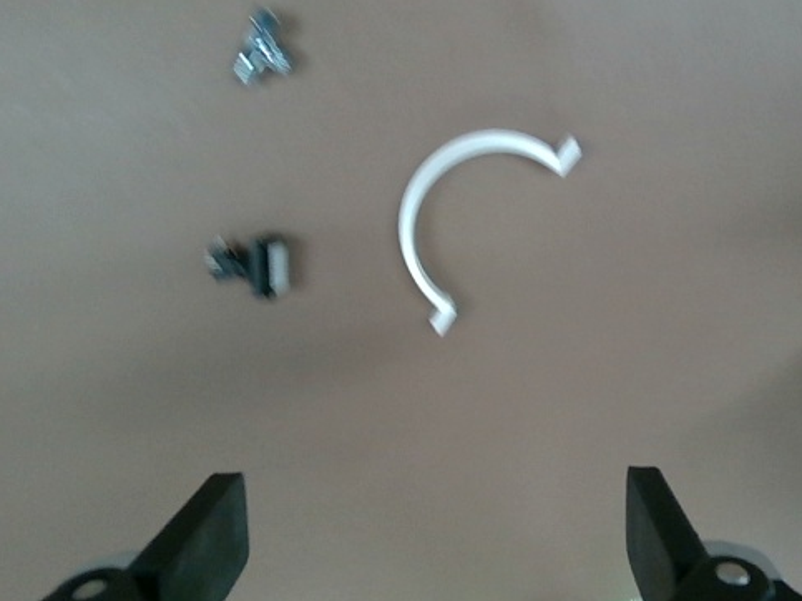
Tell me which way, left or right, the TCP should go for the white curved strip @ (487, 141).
Right
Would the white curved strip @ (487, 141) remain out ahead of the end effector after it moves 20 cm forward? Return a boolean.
True
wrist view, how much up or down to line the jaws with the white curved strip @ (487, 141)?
Up by 11.0 cm
